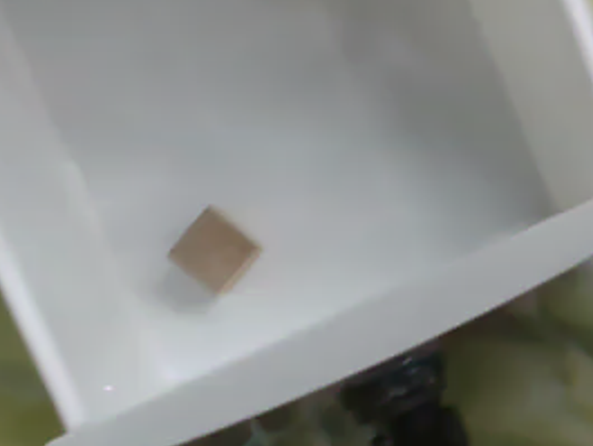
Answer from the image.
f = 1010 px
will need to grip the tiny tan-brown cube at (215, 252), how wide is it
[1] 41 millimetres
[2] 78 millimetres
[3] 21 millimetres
[3]
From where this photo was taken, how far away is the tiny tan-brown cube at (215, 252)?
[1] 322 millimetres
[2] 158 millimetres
[1]
